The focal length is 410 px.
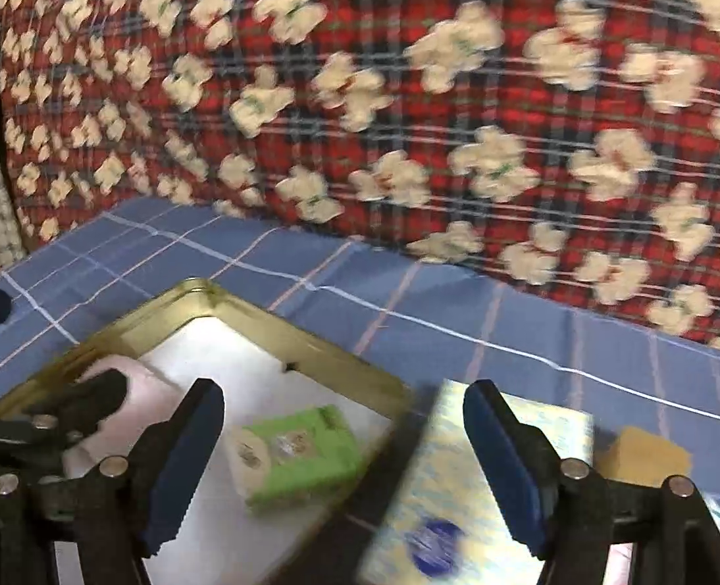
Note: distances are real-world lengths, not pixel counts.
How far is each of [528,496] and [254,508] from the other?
15.8cm

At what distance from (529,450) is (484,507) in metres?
0.10

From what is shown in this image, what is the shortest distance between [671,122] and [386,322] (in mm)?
312

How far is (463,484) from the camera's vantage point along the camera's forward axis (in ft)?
0.56

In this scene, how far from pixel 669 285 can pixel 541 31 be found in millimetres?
277

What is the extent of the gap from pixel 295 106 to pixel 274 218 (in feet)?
0.49

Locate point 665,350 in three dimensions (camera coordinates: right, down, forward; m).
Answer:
(0.313, 0.062, 0.324)

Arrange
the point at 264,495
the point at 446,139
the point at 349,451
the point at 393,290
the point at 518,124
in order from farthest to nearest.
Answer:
the point at 393,290 → the point at 446,139 → the point at 518,124 → the point at 349,451 → the point at 264,495

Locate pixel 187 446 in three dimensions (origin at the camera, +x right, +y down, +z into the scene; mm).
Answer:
(-39, 36, 83)

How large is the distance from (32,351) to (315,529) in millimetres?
307

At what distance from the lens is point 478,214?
37.1 cm

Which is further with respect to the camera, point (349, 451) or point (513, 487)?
point (349, 451)

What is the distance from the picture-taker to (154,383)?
0.23m

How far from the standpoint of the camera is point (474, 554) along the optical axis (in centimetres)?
14.1

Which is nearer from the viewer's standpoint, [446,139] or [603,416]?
[603,416]

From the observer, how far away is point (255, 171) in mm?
443

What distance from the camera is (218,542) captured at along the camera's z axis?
0.581 ft

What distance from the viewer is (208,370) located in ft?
0.91

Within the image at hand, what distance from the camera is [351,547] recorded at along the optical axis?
0.19 m

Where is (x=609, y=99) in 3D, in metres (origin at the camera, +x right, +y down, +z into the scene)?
(0.207, -0.155, 0.258)

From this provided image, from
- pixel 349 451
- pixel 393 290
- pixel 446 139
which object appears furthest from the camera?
pixel 393 290

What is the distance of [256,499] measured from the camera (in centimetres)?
18.0
